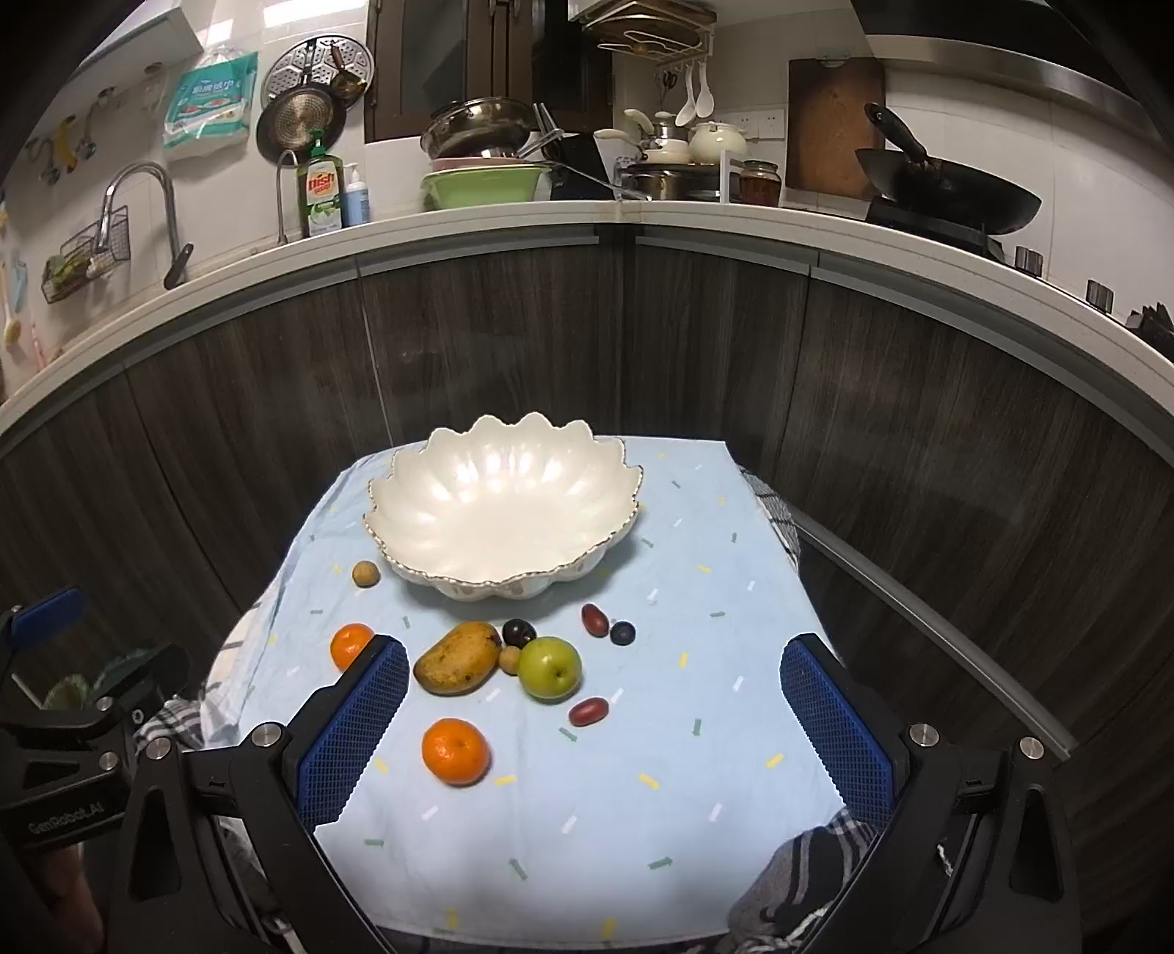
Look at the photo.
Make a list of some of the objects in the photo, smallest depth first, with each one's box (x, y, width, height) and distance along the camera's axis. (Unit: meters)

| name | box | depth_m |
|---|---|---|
| green apple | [517, 636, 65, 66] | 0.306 |
| dark blueberry | [501, 618, 35, 31] | 0.352 |
| dark blueberry | [610, 621, 25, 25] | 0.365 |
| white scalloped bowl | [364, 412, 279, 189] | 0.510 |
| green dish soap bottle | [296, 130, 48, 108] | 0.674 |
| green plastic basin | [422, 164, 122, 45] | 0.747 |

